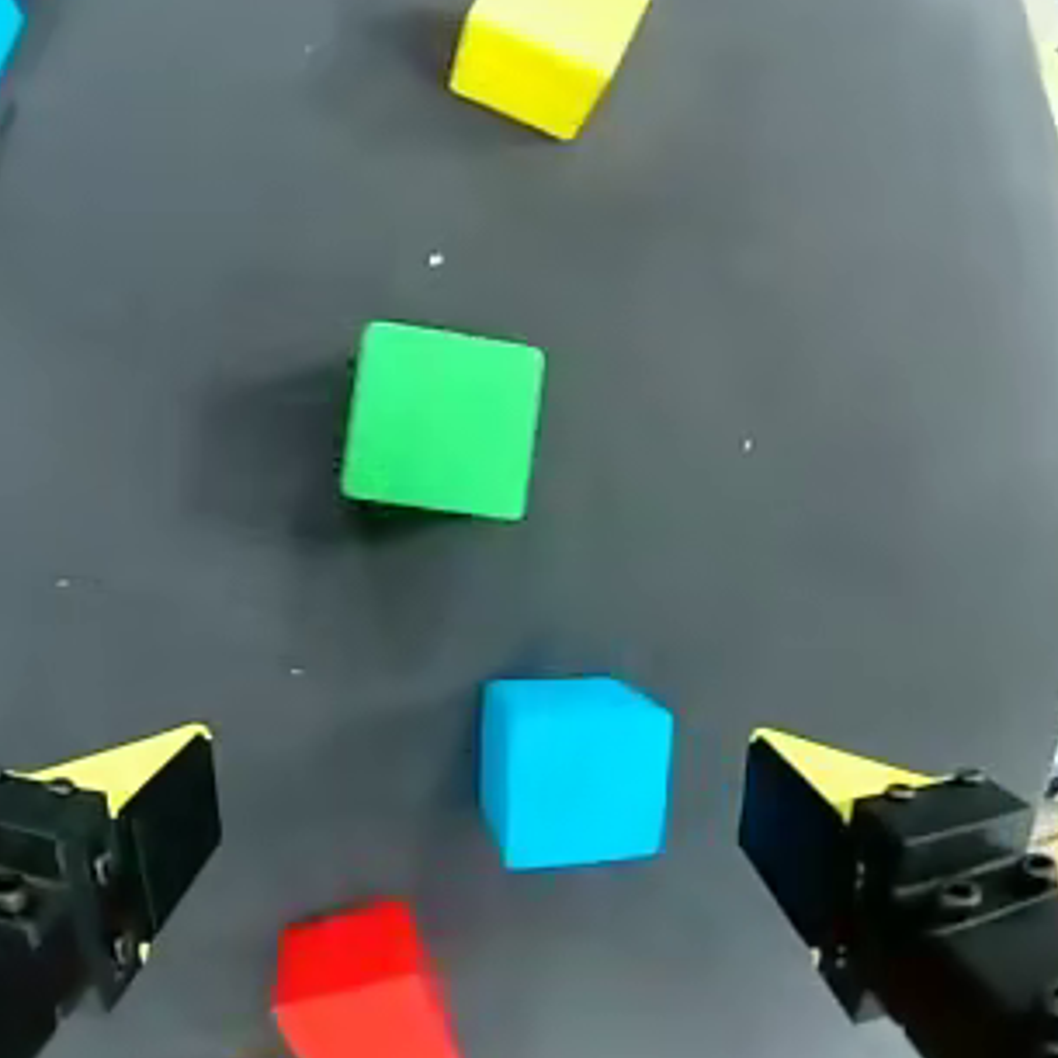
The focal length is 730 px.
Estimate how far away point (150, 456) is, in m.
0.139
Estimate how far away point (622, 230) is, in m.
0.157
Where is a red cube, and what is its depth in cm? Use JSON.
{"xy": [365, 993], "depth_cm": 11.2}
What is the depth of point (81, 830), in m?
0.065
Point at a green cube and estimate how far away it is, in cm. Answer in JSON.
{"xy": [445, 421], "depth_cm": 11.9}
